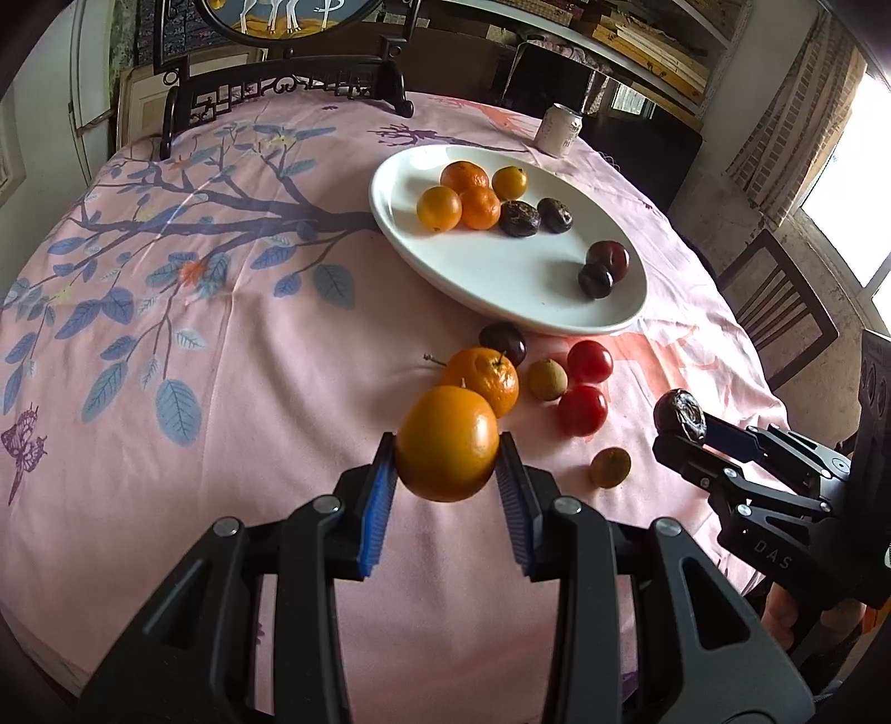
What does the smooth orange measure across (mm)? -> 33
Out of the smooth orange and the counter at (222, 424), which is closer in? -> smooth orange
